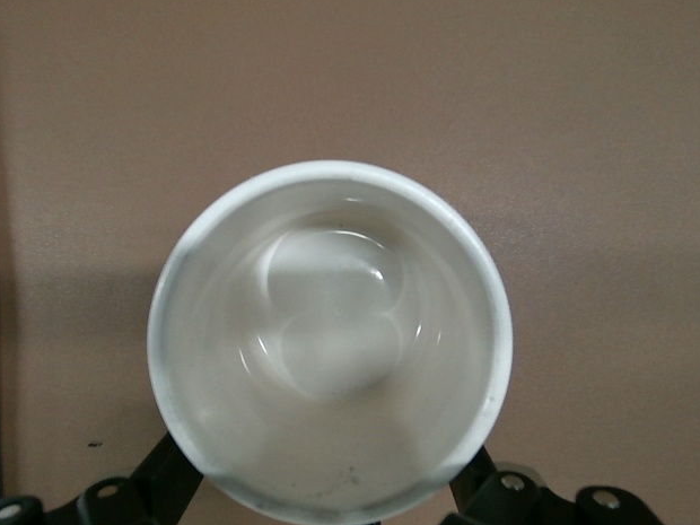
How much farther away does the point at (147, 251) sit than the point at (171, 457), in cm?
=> 7.4 cm
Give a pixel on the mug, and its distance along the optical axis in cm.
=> (327, 344), 18.8 cm
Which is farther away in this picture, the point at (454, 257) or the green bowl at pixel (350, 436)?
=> green bowl not found
